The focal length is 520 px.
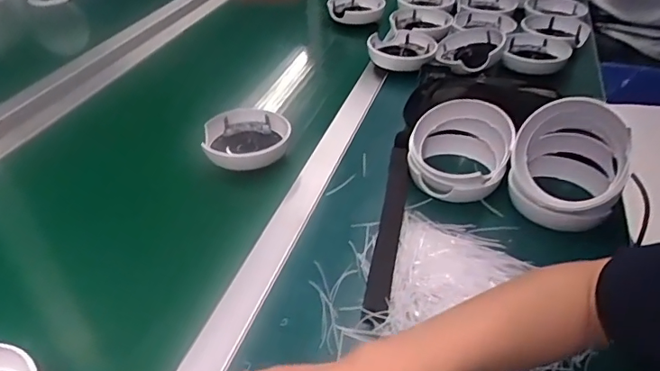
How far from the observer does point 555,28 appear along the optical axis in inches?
38.35

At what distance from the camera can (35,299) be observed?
86.3 cm

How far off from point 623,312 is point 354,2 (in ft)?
2.761

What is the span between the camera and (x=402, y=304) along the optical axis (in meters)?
0.491

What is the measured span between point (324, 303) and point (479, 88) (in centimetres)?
34.8

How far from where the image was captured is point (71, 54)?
1.295 meters

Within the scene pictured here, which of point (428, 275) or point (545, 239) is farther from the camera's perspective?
point (545, 239)

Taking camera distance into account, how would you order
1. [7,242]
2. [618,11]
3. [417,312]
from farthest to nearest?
[618,11], [7,242], [417,312]

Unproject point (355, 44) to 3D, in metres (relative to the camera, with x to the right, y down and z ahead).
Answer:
(0.054, -0.295, 1.091)

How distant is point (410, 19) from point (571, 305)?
0.750 meters

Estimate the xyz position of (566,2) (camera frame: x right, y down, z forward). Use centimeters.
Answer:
(47.5, -36.8, 104.7)

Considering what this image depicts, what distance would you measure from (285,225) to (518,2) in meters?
0.717

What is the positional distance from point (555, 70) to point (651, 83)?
1.706 ft

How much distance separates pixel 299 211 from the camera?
0.647 meters

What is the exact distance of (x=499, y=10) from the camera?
1008 millimetres

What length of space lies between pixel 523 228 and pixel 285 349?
11.80 inches

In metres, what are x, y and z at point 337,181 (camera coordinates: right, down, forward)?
(0.009, -0.005, 0.646)

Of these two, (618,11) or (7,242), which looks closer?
(7,242)

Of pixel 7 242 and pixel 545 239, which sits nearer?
pixel 545 239

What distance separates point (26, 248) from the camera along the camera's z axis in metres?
0.825

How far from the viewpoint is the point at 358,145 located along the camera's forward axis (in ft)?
2.255

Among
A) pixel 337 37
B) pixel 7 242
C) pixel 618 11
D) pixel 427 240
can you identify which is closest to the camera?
pixel 427 240

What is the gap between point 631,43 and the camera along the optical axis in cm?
128.1
